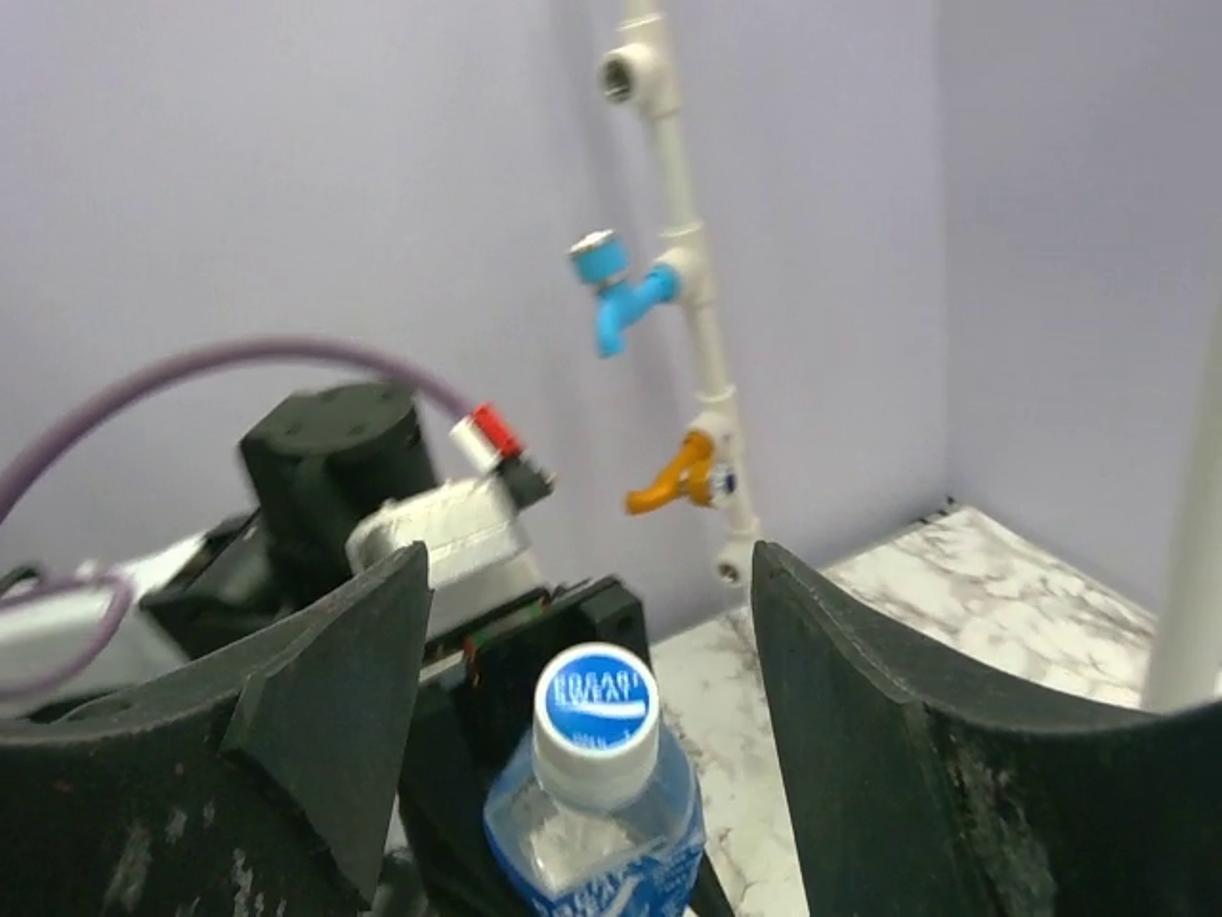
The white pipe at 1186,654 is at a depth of 30.9 cm.
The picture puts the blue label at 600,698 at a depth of 17.1 cm.
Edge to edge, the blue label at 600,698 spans 2.3 cm.
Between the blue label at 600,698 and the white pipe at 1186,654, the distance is 28.0 cm.
